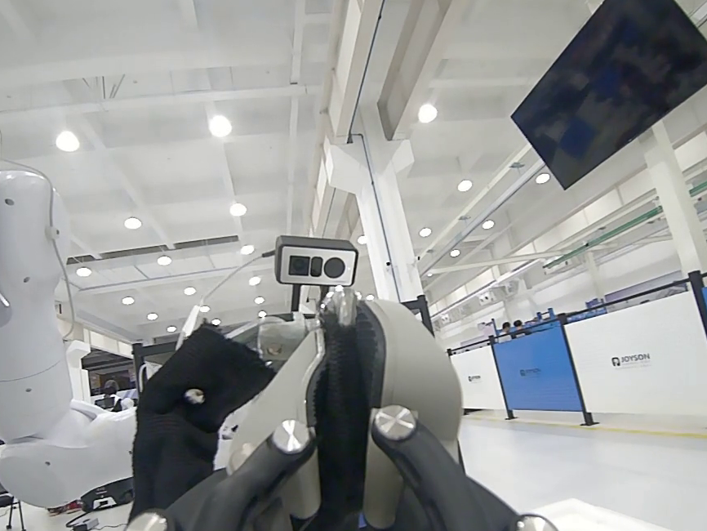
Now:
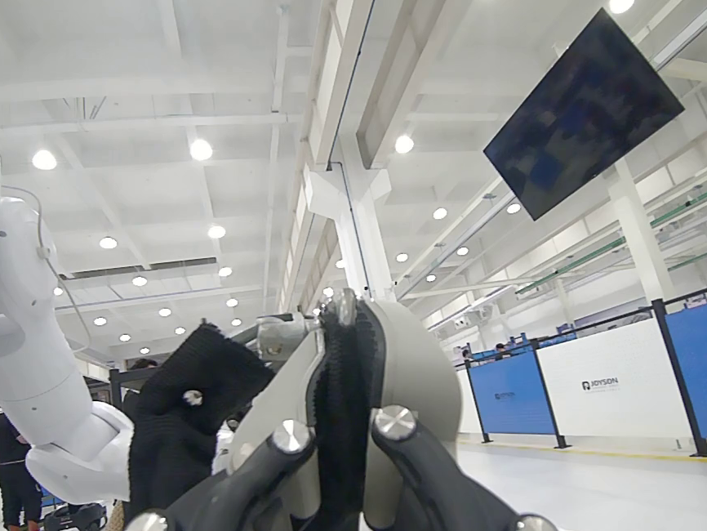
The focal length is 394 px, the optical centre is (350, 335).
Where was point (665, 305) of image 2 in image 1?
[703, 278]
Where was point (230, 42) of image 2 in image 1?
[246, 12]
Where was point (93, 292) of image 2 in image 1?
[120, 272]
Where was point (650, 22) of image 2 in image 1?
out of view
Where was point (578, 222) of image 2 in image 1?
[611, 192]
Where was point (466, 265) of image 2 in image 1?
[492, 238]
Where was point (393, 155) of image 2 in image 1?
[415, 125]
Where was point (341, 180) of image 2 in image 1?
[362, 152]
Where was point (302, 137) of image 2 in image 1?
[322, 109]
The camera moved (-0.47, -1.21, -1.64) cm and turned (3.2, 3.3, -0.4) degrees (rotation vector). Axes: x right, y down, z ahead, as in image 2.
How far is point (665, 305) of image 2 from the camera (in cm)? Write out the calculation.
In image 1: (703, 278)
Lens distortion: too large to triangulate
Depth by eye ≈ 299.6 cm
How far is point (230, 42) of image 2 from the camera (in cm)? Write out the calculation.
In image 1: (246, 12)
Lens distortion: too large to triangulate
Depth by eye ≈ 279.6 cm
